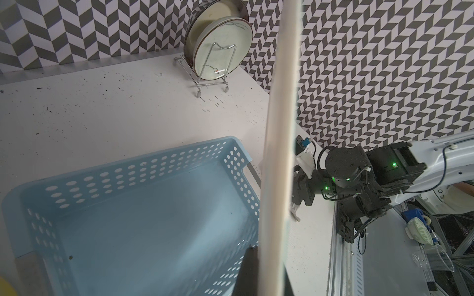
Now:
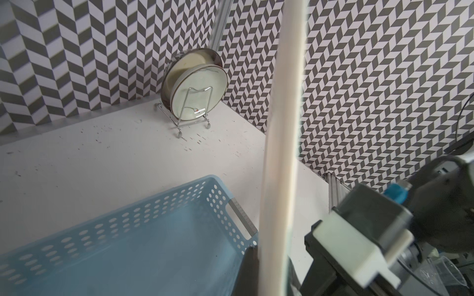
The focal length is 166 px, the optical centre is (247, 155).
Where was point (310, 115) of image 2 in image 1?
[332, 89]
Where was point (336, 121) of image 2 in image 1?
[359, 99]
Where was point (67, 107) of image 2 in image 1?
[89, 49]
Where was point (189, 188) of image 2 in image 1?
[210, 146]
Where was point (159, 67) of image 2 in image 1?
[179, 17]
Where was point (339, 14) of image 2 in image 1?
out of view
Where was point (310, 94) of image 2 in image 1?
[337, 66]
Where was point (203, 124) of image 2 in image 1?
[221, 87]
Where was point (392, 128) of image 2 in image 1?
[416, 112]
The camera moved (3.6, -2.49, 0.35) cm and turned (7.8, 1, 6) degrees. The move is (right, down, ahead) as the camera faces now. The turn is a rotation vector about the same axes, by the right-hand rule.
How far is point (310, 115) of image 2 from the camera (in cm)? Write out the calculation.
In image 1: (332, 89)
Lens distortion: small
Corrected for the turn = (332, 89) rotated by (-7.8, -1, -6) degrees = (319, 107)
Parallax in x = 319 - 310 = 9 px, too small to triangulate
Estimated depth ≈ 62.0 cm
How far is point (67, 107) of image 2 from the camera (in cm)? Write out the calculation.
In image 1: (89, 49)
Lens distortion: small, but non-square pixels can throw off triangulation
Estimated depth ≈ 35.5 cm
